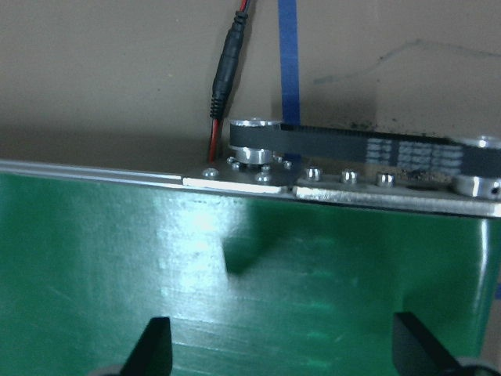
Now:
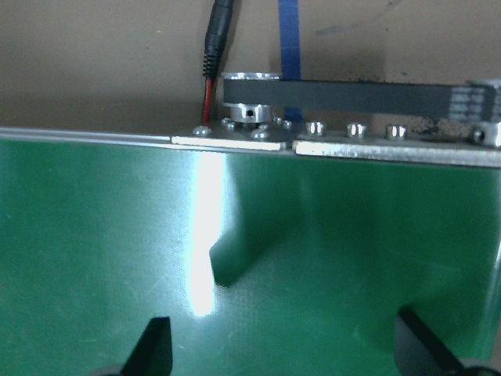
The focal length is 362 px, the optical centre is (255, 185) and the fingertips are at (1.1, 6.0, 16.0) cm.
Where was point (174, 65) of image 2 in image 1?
[183, 105]
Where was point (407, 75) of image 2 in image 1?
[397, 121]
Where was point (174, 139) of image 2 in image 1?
[185, 181]
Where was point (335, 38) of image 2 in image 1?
[331, 87]
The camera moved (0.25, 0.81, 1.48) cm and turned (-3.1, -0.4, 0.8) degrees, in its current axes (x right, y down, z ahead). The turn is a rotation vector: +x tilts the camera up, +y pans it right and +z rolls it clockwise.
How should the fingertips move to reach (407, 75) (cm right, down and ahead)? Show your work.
Same point in image 1: (397, 121)
Lens distortion: small
Corrected for the turn = (397, 121) rotated by (3.1, 0.4, -0.8) degrees = (400, 98)
Disparity in y = 98 − 75 = 23 px
Pixels from centre = 98 − 185 = -87 px
Depth = (focal length × move down − pixels from centre × move ahead) ÷ disparity = (362 × 0.81 − (-87) × 1.48) ÷ 23 = (293.22 − (-128.76)) ÷ 23 = 421.98 ÷ 23 = 18.3 cm
Right of the camera = (x − centre x) × depth ÷ focal length = (407 − 255) × 18.3 ÷ 362 = 7.7 cm
Down from the camera = (y − centre y) × depth ÷ focal length = (75 − 185) × 18.3 ÷ 362 = -5.6 cm
From the fingertips = (right, down, depth) − fingertips = (7.7, -5.6, 18.3) − (1.1, 6.0, 16.0) = (6.6, -11.6, 2.3) cm
Between the fingers? no
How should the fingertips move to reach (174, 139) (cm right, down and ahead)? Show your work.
Same point in image 1: (185, 181)
Lens distortion: small
Corrected for the turn = (185, 181) rotated by (3.1, 0.4, -0.8) degrees = (187, 162)
Disparity in y = 162 − 139 = 23 px
Pixels from centre = 162 − 185 = -23 px
Depth = (focal length × move down − pixels from centre × move ahead) ÷ disparity = (362 × 0.81 − (-23) × 1.48) ÷ 23 = (293.22 − (-34.04)) ÷ 23 = 327.26 ÷ 23 = 14.2 cm
Right of the camera = (x − centre x) × depth ÷ focal length = (174 − 255) × 14.2 ÷ 362 = -3.2 cm
Down from the camera = (y − centre y) × depth ÷ focal length = (139 − 185) × 14.2 ÷ 362 = -1.8 cm
From the fingertips = (right, down, depth) − fingertips = (-3.2, -1.8, 14.2) − (1.1, 6.0, 16.0) = (-4.3, -7.8, -1.8) cm
Between the fingers? no
